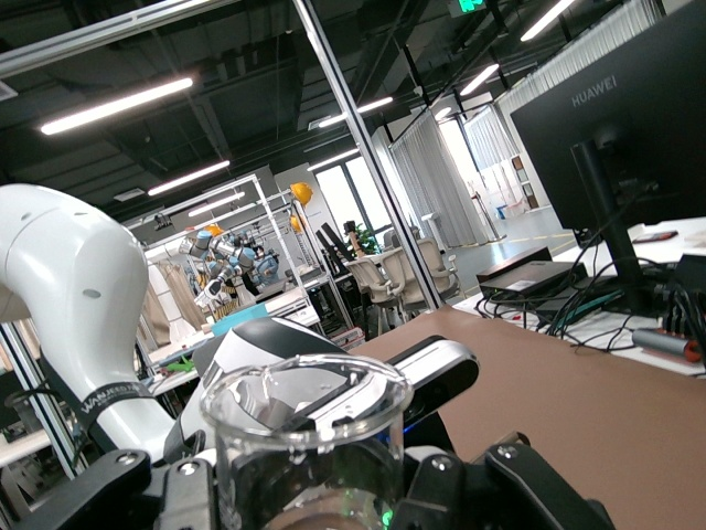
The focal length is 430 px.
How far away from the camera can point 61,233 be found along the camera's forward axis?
0.41m

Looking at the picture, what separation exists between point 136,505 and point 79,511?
1.3 cm

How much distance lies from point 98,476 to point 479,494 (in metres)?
0.09

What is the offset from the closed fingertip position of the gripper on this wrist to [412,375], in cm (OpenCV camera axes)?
(4.1, -0.2, 6.3)

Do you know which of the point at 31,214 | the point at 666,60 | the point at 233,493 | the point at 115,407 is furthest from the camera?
the point at 666,60

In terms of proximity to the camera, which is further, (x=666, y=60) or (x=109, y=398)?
(x=666, y=60)

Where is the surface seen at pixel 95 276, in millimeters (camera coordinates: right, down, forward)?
(-246, 9, 401)

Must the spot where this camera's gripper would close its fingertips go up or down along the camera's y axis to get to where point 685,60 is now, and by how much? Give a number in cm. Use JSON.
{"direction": "up", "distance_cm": 35.7}

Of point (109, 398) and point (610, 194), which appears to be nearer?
point (109, 398)

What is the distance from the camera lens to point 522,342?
0.85 metres

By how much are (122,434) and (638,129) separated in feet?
2.80

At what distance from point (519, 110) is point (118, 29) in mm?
1116

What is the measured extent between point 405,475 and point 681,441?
0.48 meters

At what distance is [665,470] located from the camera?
417 mm

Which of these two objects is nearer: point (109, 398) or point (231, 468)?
point (231, 468)

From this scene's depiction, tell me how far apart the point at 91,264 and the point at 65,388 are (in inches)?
4.44

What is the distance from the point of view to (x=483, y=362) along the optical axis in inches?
32.91

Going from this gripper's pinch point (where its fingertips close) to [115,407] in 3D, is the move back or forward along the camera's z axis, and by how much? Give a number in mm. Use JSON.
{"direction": "forward", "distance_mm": 186}

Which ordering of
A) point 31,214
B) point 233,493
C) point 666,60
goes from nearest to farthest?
point 233,493 → point 31,214 → point 666,60

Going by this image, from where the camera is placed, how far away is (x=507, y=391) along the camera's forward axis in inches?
27.18

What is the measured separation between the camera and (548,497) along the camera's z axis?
9.0 centimetres

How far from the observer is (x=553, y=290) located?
999 millimetres

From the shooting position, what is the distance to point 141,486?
101 millimetres

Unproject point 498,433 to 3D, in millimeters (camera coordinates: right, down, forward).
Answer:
(199, 232, 591)

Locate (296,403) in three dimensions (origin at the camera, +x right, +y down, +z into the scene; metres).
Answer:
(-0.018, 0.041, 0.128)

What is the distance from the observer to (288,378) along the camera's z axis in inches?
5.32

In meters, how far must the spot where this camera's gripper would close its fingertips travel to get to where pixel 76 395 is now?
0.31
